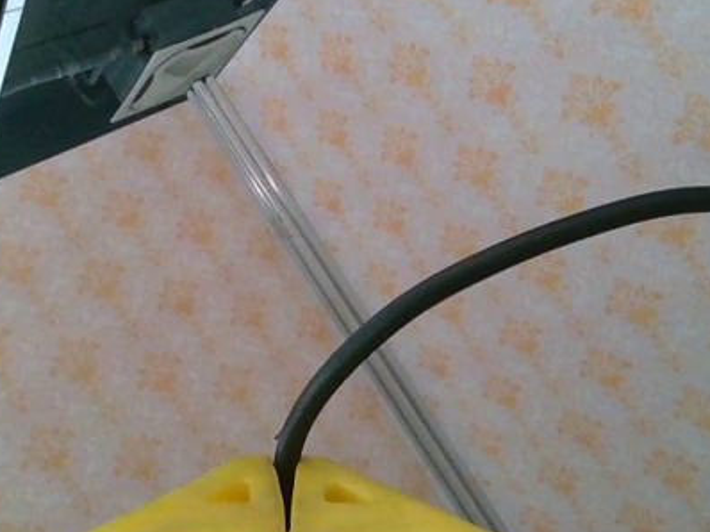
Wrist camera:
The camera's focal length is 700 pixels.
### In this picture, how far from the camera is the surface at (582, 111) in centimetres? Digits only.
62.2

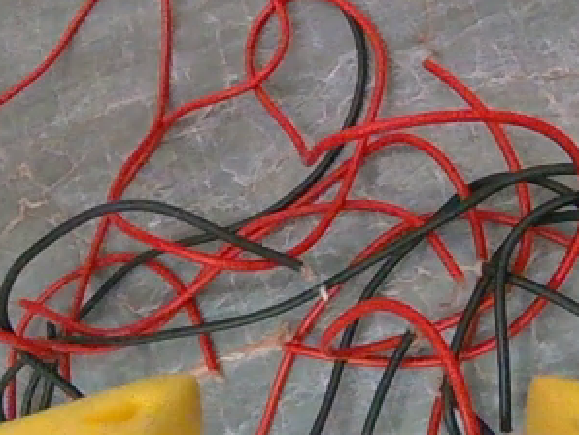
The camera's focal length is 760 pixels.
### In this picture, how far from the camera is the surface at (45, 418) in centimetres? Digits only.
8.3

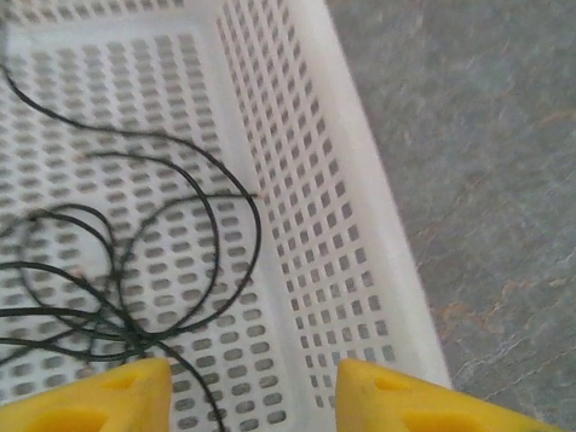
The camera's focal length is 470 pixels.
### In this picture, how far from the camera is the surface at (335, 61) in centimetres? Digits only.
21.5

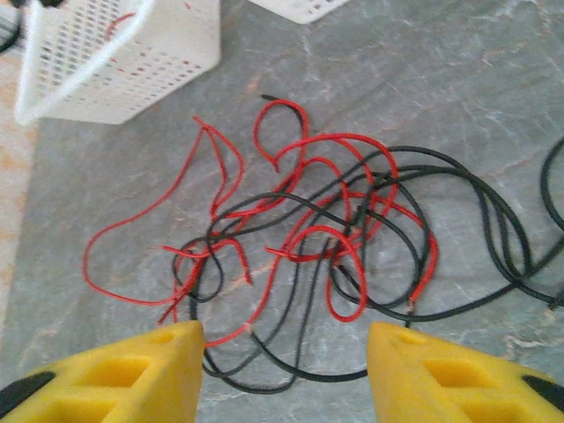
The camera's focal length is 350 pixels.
### In this picture, how far from the camera is the surface at (56, 305) in centimetres? Digits only.
46.8

